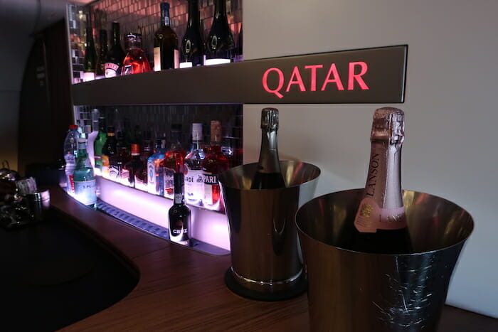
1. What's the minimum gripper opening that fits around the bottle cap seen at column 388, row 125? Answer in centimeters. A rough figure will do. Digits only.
4
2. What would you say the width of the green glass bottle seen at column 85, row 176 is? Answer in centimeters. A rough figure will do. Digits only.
8
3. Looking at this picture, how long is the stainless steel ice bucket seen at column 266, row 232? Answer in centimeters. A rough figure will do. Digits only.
25
